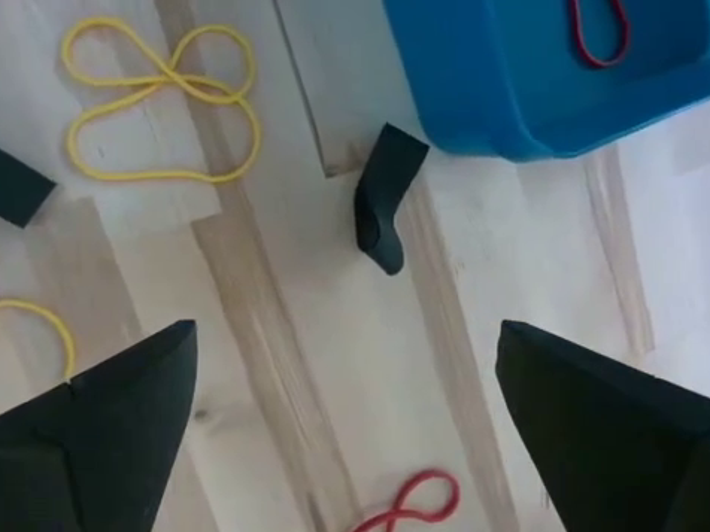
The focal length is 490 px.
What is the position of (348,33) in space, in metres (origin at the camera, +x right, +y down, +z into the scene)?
(-0.003, -0.095, 0.198)

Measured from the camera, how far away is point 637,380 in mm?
80

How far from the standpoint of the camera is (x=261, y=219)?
192 millimetres

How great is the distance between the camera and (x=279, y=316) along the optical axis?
197mm

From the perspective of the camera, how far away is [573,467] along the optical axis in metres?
0.085

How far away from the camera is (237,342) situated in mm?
192

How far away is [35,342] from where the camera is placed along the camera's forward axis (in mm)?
168

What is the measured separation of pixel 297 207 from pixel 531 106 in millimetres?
118

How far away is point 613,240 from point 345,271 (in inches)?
5.53

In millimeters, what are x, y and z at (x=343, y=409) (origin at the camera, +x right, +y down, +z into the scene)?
(-5, 62, 210)

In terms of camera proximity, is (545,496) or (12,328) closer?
(12,328)

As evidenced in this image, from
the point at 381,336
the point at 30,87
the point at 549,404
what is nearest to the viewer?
the point at 549,404

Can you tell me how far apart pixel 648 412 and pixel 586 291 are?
0.632 ft

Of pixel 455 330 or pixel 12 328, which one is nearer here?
pixel 12 328

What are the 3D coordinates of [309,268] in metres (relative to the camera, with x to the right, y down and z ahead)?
(-0.019, 0.001, 0.200)

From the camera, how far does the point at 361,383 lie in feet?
0.694

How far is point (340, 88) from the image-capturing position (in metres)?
0.198

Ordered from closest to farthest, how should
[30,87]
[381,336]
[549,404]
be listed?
[549,404]
[30,87]
[381,336]

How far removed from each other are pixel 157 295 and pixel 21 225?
0.170 ft

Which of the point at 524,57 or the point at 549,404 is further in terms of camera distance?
the point at 524,57

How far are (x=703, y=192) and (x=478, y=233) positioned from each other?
13.5cm

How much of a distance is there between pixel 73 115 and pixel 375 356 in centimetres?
15.2

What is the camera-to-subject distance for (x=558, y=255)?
0.241m
